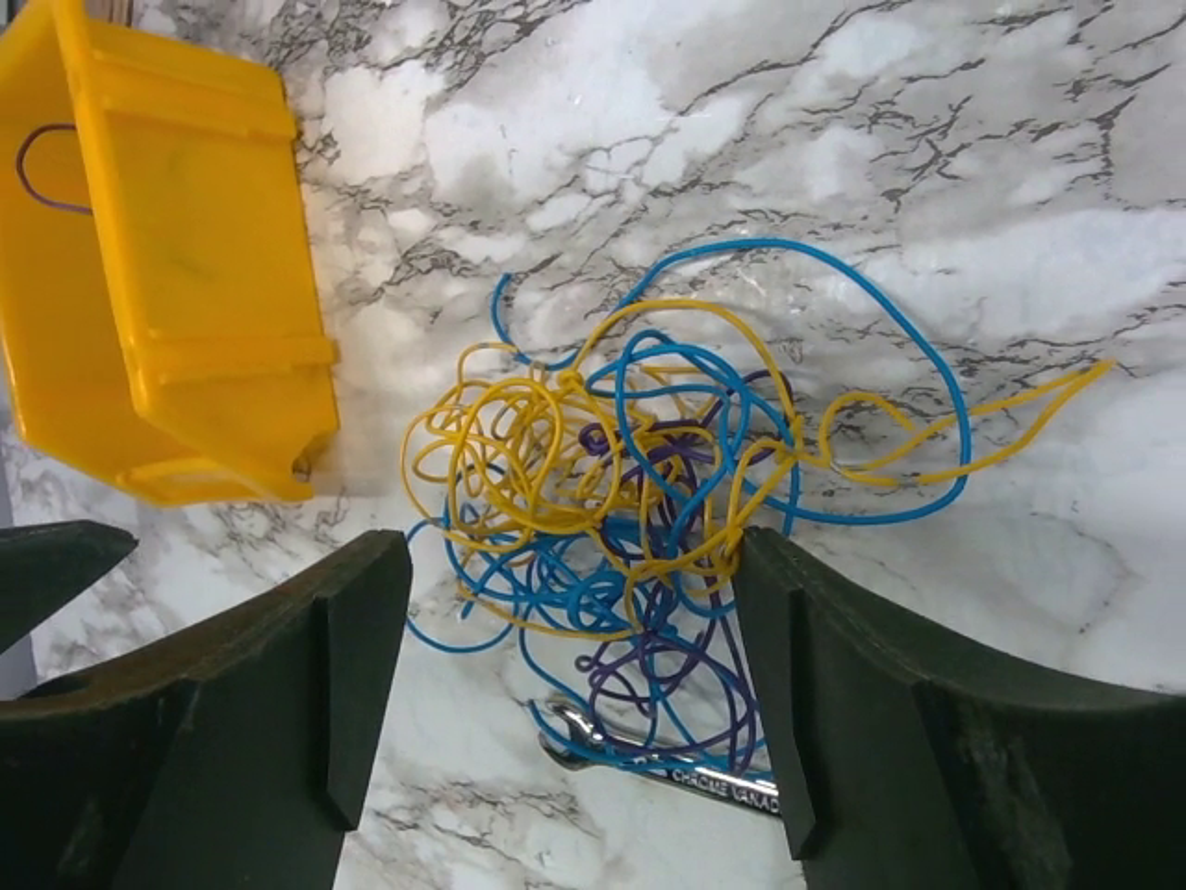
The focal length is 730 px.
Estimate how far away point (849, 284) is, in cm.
17.8
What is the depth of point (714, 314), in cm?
19.9
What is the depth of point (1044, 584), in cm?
16.3
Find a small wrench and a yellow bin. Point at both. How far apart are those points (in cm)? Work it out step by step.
Small wrench: at (710, 783), depth ≈ 21.9 cm
Yellow bin: at (171, 353), depth ≈ 23.5 cm
Offset across the image ≈ 21.8 cm
Depth offset = 23.5 - 21.9 = 1.6 cm
Straight-line distance = sqrt(offset across the image^2 + depth offset^2) = sqrt(21.8^2 + 1.6^2) = 21.9 cm
